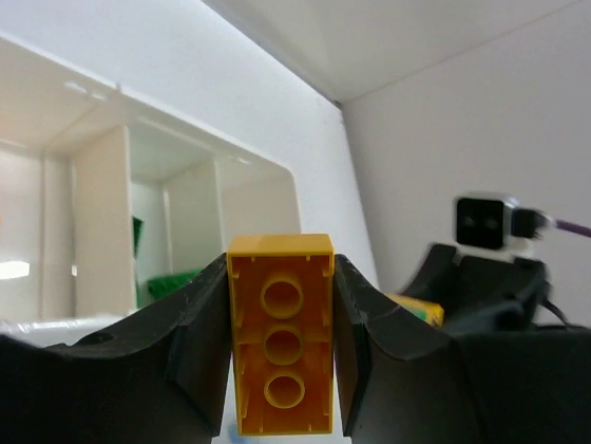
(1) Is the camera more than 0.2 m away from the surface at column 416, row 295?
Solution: Yep
